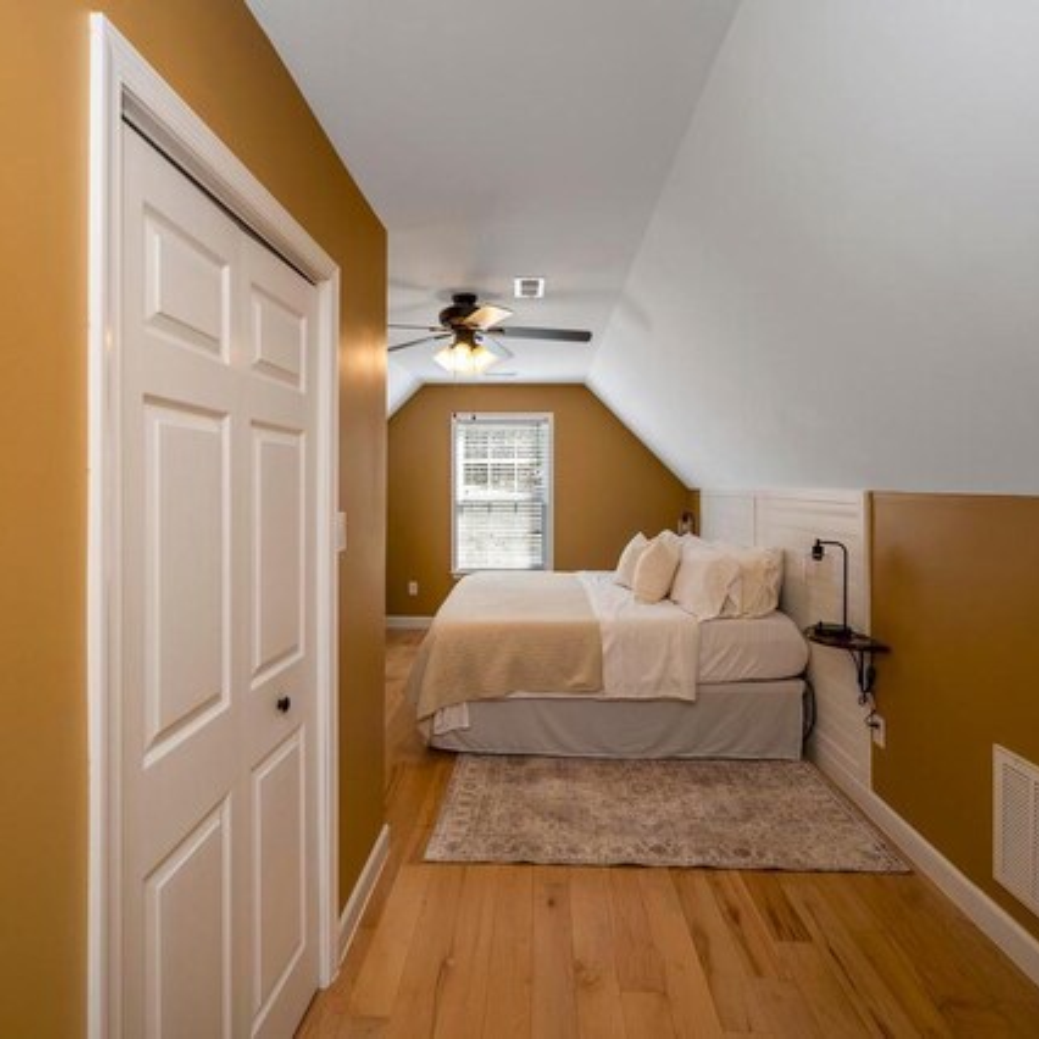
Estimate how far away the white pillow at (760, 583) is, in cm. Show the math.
Edge pixels: (757, 548), (757, 618)
Actual size ~ 39.8 cm
Size in the image = 618 - 548 = 70 px
Focal length ~ 610 px
Distance = focal length * actual size / size in the image = 610 * 39.8 / 70 = 346.8 cm
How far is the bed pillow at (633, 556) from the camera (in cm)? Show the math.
Edge pixels: (642, 532), (619, 585)
Actual size ~ 41.8 cm
Size in the image = sqrt((642 - 619)**2 + (585 - 532)**2) = 58 px
Distance = focal length * actual size / size in the image = 610 * 41.8 / 58 = 439.6 cm
